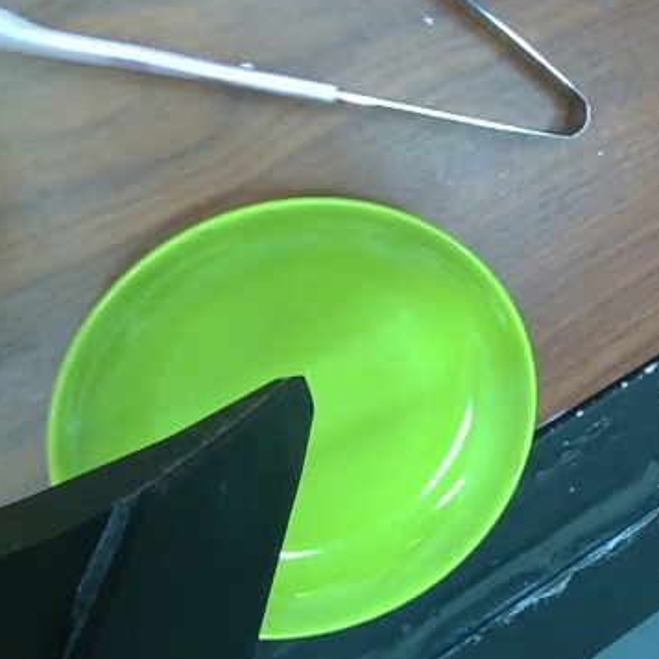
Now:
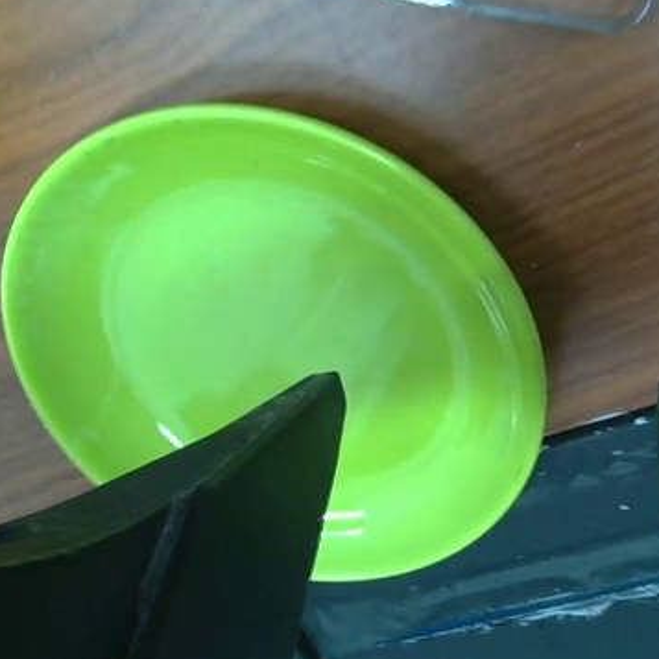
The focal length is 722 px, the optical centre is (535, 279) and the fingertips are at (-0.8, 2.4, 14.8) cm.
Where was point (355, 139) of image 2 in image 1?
[405, 214]
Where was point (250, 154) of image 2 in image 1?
[313, 236]
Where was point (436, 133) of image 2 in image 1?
[439, 215]
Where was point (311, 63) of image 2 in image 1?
[346, 169]
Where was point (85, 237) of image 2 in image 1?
[145, 326]
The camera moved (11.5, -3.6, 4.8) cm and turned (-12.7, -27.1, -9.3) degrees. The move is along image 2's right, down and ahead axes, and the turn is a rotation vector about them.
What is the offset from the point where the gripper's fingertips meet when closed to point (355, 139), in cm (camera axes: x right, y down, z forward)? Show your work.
Same point in image 1: (405, 214)
Lens distortion: small
Corrected for the turn = (405, 214) rotated by (12.7, 27.1, 9.3) degrees = (784, 47)
Parallax in x = 784 - 355 = 429 px
Pixels from centre = 784 - 535 = 249 px
Depth = (focal length · move right - pixels from centre · move ahead) / parallax = (722 · 11.5 - 249 · 4.8) / 429 = (8303 - 1195.2) / 429 = 7107.8 / 429 = 16.6 cm
Right of the camera = (x - centre x) · depth / focal length = (355 - 535) · 16.6 / 722 = -4.1 cm
Down from the camera = (y - centre y) · depth / focal length = (139 - 279) · 16.6 / 722 = -3.2 cm
From the fingertips = (right, down, depth) - fingertips = (-4.1, -3.2, 16.6) - (-0.8, 2.4, 14.8) = (-3.3, -5.6, 1.8) cm
Would the fingertips close on that exact spot? no
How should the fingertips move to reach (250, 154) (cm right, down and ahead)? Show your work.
Same point in image 1: (313, 236)
Lens distortion: small
Corrected for the turn = (313, 236) rotated by (12.7, 27.1, 9.3) degrees = (684, 64)
Parallax in x = 684 - 250 = 434 px
Pixels from centre = 684 - 535 = 149 px
Depth = (focal length · move right - pixels from centre · move ahead) / parallax = (722 · 11.5 - 149 · 4.8) / 434 = (8303 - 715.2) / 434 = 7587.8 / 434 = 17.5 cm
Right of the camera = (x - centre x) · depth / focal length = (250 - 535) · 17.5 / 722 = -6.9 cm
Down from the camera = (y - centre y) · depth / focal length = (154 - 279) · 17.5 / 722 = -3.0 cm
From the fingertips = (right, down, depth) - fingertips = (-6.9, -3.0, 17.5) - (-0.8, 2.4, 14.8) = (-6.1, -5.4, 2.7) cm
Would the fingertips close on that exact spot? no
